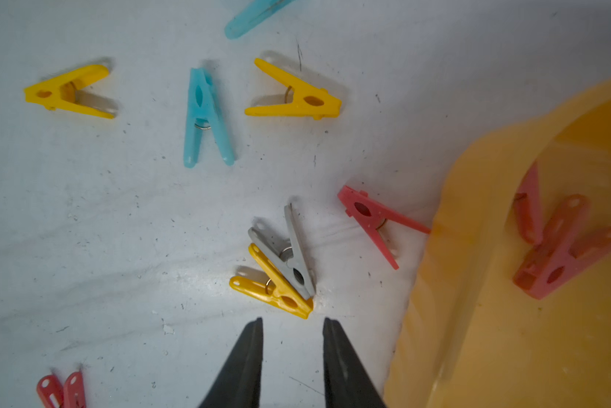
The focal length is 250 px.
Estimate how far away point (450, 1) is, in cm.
13.9
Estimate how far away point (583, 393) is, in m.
0.157
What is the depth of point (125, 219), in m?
0.178
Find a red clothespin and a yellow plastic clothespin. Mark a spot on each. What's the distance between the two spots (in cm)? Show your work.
Red clothespin: pixel (63, 400), depth ≈ 20.0 cm
Yellow plastic clothespin: pixel (313, 102), depth ≈ 14.8 cm
Difference across the image ≈ 28.6 cm
Depth difference = 20.0 − 14.8 = 5.2 cm
Straight-line distance = √(difference across the image² + depth difference²) = √(28.6² + 5.2²) = 29.1 cm
